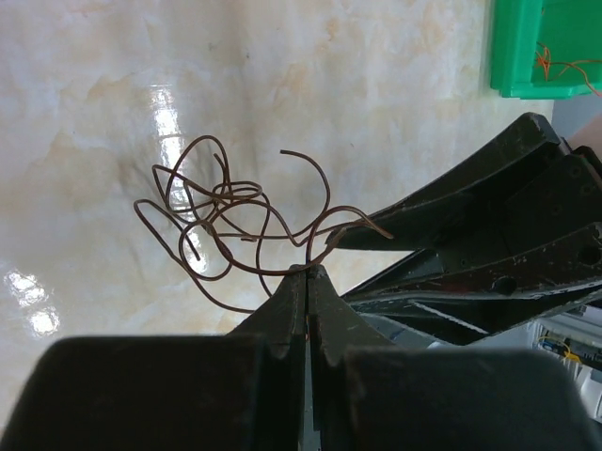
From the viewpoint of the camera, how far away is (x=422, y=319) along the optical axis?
0.20 m

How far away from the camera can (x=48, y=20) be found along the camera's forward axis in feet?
0.49

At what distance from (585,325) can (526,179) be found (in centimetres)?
77.9

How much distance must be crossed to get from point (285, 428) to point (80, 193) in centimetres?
15.4

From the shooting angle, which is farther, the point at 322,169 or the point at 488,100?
the point at 488,100

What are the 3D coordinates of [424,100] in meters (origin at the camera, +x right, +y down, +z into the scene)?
(0.112, -0.119, 0.344)

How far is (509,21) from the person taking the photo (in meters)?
0.38

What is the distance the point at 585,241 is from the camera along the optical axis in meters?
0.14

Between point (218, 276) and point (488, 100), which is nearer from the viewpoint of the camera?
point (218, 276)

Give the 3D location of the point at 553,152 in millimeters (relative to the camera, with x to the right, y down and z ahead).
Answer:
(116, -35, 171)

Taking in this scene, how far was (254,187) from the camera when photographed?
0.23 m

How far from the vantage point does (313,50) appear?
24.4cm

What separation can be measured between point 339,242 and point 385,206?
13.7 centimetres

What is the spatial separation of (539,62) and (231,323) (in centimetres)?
44.8

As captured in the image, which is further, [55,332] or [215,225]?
[215,225]

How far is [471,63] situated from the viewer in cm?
38.9

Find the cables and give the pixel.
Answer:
(243, 214)

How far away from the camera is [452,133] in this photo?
0.39 m
